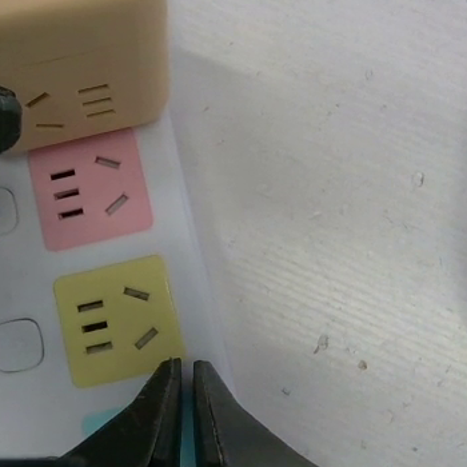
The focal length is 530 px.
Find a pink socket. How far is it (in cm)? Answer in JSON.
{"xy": [87, 190], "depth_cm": 15.6}
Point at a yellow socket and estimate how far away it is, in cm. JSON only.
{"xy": [116, 319], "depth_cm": 15.2}
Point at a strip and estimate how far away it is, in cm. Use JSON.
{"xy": [0, 283], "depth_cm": 15.6}
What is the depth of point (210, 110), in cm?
18.9
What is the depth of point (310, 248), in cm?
18.0
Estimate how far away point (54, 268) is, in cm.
15.5
